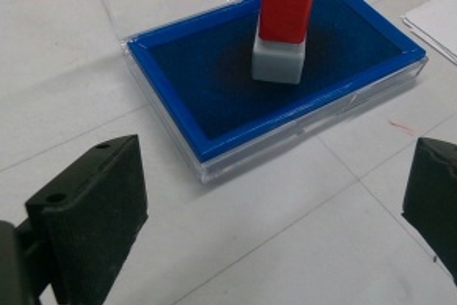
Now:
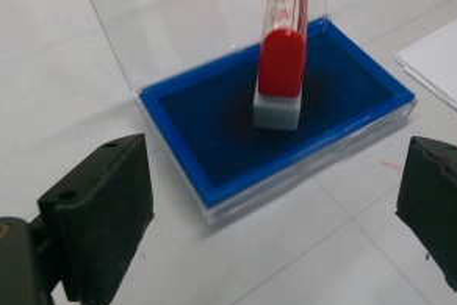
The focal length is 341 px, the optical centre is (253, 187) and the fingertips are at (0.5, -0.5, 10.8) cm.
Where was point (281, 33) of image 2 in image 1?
out of view
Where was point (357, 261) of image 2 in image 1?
[364, 223]
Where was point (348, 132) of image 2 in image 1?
[354, 88]
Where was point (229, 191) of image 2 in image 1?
[225, 145]
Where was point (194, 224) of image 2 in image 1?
[187, 182]
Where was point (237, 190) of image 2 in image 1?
[234, 144]
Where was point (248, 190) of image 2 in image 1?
[245, 145]
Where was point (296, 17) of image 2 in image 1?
out of view
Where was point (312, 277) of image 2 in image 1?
[315, 239]
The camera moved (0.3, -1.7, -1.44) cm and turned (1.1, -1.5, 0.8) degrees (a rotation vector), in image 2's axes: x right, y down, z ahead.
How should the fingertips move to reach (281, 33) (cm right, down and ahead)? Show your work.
Match in image 1: out of view, so can't triangulate
Depth by eye ≈ 13.9 cm
Right of the camera = (x - centre x) · depth / focal length = (281 - 253) · 13.9 / 341 = 1.1 cm
Down from the camera = (y - centre y) · depth / focal length = (33 - 187) · 13.9 / 341 = -6.3 cm
Offset = (right, down, depth) - fingertips = (1.1, -6.3, 13.9) - (0.5, -0.5, 10.8) = (0.6, -5.8, 3.1) cm
Between the fingers? no
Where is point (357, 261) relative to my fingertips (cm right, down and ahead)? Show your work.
Match in image 1: (364, 223)
Lens distortion: small
With the camera's turn undone = (364, 223) rotated by (-1.1, 1.5, -0.8) degrees = (375, 228)
Shift in y = 228 - 261 = -33 px
Pixels from centre = 228 - 187 = 41 px
Depth = (focal length · move down - pixels from centre · move ahead) / shift = (341 · (-1.7) - 41 · (-1.44)) / (-33) = (-579.7 - (-59.04)) / (-33) = -520.66 / (-33) = 15.8 cm
Right of the camera = (x - centre x) · depth / focal length = (357 - 253) · 15.8 / 341 = 4.8 cm
Down from the camera = (y - centre y) · depth / focal length = (261 - 187) · 15.8 / 341 = 3.4 cm
Offset = (right, down, depth) - fingertips = (4.8, 3.4, 15.8) - (0.5, -0.5, 10.8) = (4.3, 3.9, 5.0) cm
Between the fingers? no
